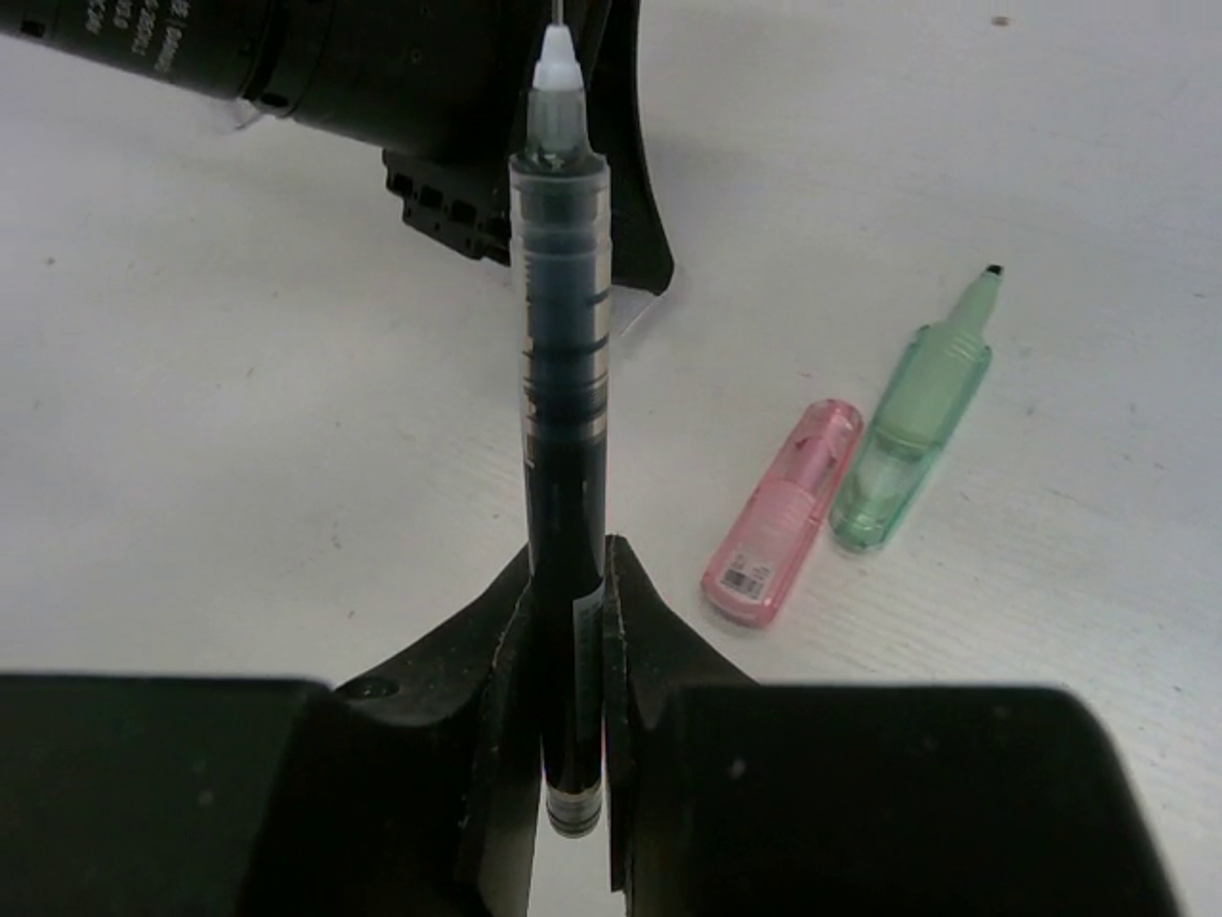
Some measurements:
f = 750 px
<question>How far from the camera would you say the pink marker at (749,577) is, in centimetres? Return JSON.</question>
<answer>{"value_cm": 24.9}</answer>
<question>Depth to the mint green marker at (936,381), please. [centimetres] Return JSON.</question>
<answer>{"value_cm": 25.4}</answer>
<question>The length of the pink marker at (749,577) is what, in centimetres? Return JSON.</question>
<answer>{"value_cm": 8.6}</answer>
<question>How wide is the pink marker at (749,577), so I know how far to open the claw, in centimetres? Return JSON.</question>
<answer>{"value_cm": 2.5}</answer>
